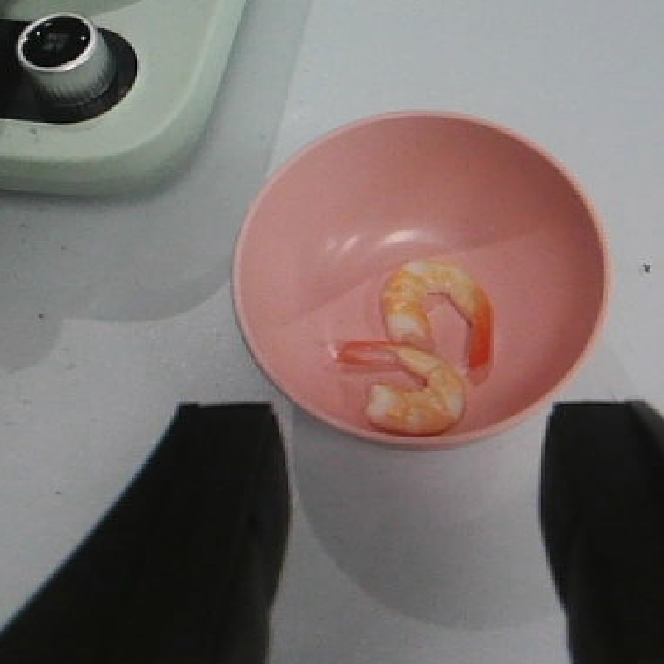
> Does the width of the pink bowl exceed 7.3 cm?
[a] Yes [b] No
a
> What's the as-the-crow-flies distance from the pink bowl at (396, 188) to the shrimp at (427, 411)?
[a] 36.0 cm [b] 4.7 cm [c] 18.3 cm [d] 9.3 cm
d
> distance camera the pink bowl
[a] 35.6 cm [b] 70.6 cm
a
